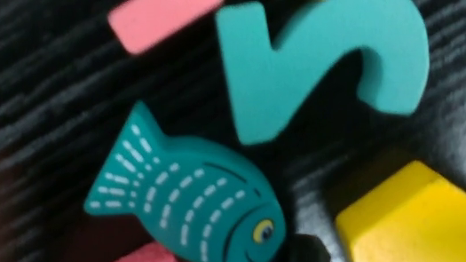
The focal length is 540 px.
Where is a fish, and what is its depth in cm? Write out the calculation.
Location: (204, 202)
Endpoints: (109, 154), (281, 244)
Apparent size = sqrt((281 - 109)^2 + (244 - 154)^2) = 194 px
Physical size ≈ 4.0 cm
Distance from the camera = focal length * physical size / apparent size = 540 * 4.0 / 194 = 11.1 cm
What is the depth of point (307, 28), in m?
0.10
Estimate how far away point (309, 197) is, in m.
0.12
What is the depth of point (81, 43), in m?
0.11
